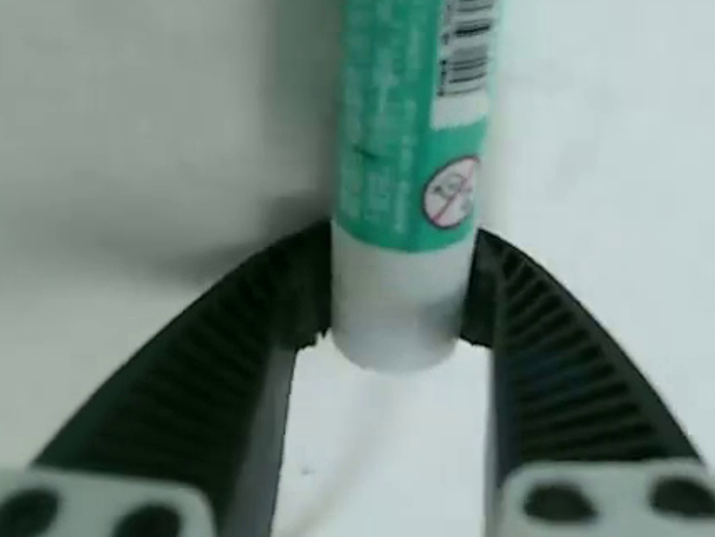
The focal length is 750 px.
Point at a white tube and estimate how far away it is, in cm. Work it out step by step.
Location: (401, 66)
Edges: (341, 63), (490, 68)
Apparent size = √((490 - 341)² + (68 - 63)²) = 149 px
True size ≈ 2.1 cm
Depth = focal length · true size / apparent size = 750 · 2.1 / 149 = 10.6 cm
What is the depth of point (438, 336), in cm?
12.1
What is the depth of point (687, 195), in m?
0.147
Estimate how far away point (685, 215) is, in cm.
15.0
